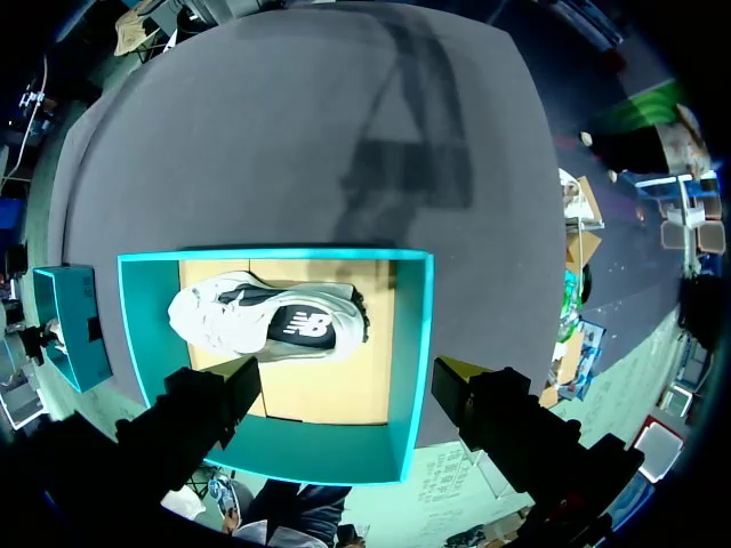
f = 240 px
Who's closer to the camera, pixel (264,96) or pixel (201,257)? pixel (201,257)
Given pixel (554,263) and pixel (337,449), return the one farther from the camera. pixel (554,263)
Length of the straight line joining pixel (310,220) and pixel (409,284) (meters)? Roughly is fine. 0.17m
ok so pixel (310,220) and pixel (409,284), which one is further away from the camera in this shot pixel (310,220)
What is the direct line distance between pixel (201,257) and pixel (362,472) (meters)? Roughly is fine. 0.33m
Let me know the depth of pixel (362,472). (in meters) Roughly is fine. 0.25m
